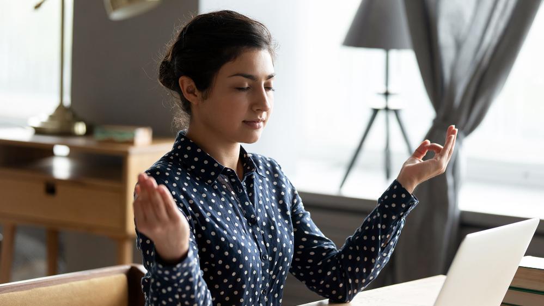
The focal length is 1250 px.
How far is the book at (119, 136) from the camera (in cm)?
373.4
